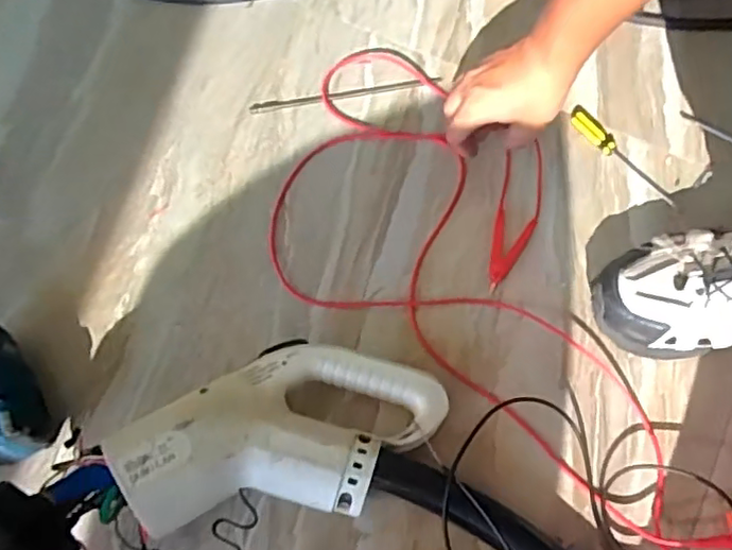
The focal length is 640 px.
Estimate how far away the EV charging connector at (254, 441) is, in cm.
47.8
